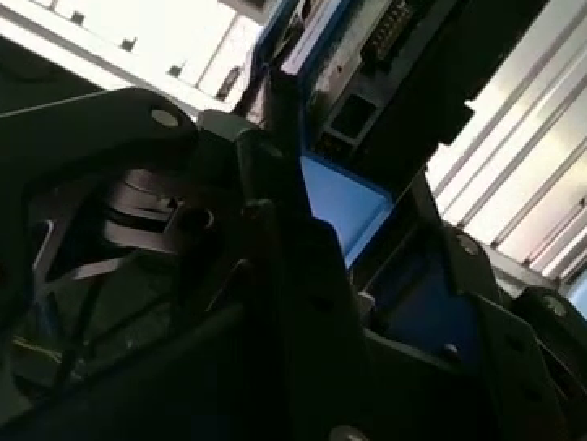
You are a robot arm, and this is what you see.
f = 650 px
How far does the spot at (x=414, y=396) lie from the point of view of this shot? Give it in millimeters. 85
Guess how far the spot at (x=64, y=130) is from the lens. Give it in millimeters. 93
Tell me the distance between the spot at (x=247, y=4) and the spot at (x=480, y=331). Give it in millimeters. 367
which of the spot at (x=247, y=4) and the spot at (x=569, y=291) does the camera see from farther away spot at (x=569, y=291)
camera to the spot at (x=480, y=331) distance pls
Give it in millimeters. 97
